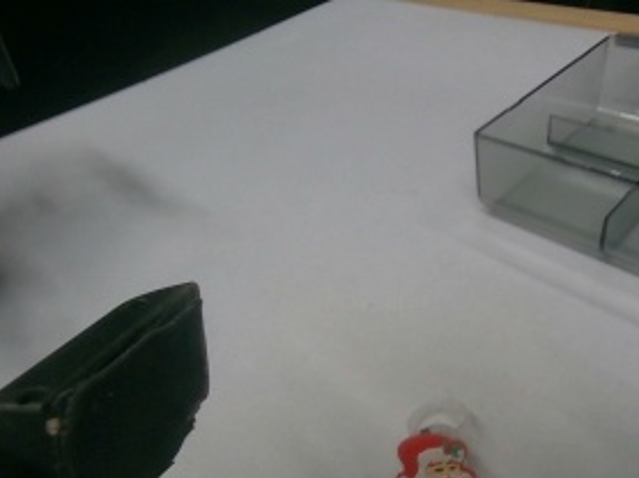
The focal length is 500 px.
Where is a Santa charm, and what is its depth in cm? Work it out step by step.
Position in the image: (435, 476)
Edges: (398, 453), (467, 453)
Span in the image = 467 - 398 = 69 px
Actual span ≈ 1.9 cm
Depth = focal length * actual span / span in the image = 500 * 1.9 / 69 = 13.8 cm
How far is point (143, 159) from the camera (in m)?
0.331
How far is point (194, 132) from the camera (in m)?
0.352
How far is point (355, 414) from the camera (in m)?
0.174
